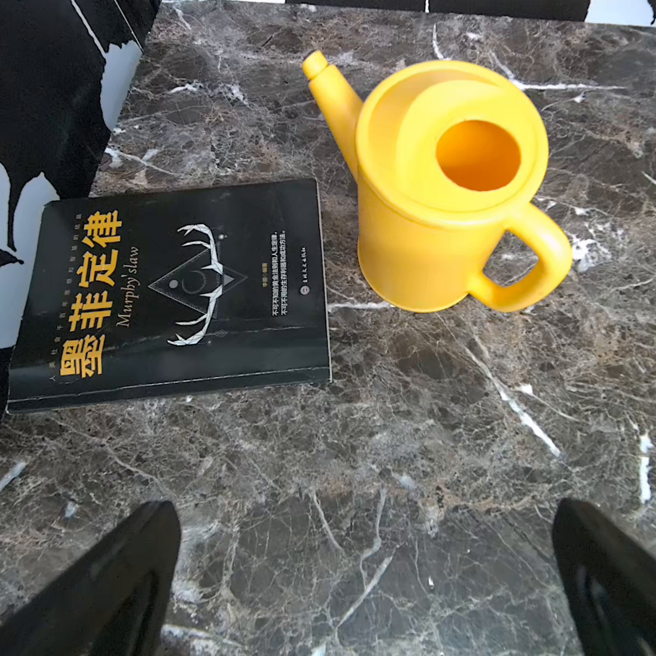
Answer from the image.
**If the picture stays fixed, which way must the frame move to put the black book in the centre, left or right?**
left

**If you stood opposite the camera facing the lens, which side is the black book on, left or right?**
right

